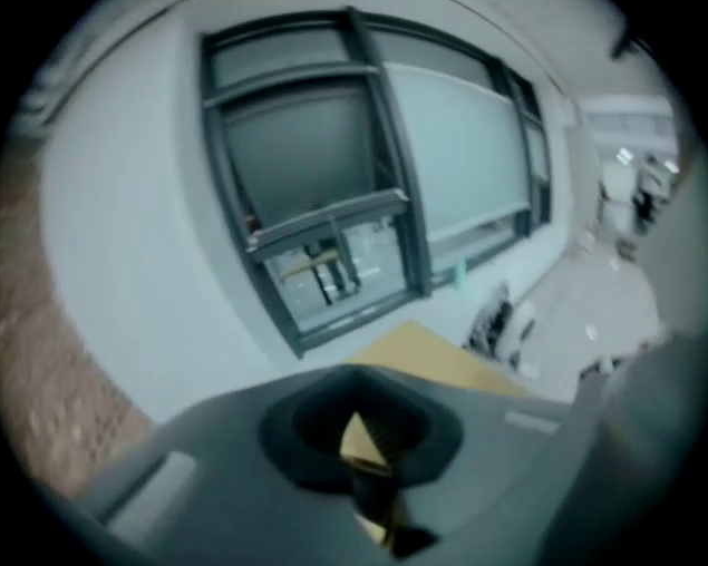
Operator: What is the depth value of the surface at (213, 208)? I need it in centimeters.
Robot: 50.5 centimeters.
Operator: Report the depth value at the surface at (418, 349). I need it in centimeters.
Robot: 37.6 centimeters.
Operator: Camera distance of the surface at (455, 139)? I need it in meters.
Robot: 0.799 meters.
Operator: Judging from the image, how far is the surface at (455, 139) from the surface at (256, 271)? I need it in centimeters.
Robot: 144.4 centimeters.
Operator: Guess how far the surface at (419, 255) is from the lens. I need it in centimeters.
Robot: 95.0 centimeters.
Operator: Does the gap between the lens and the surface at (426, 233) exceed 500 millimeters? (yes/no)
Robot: Yes.
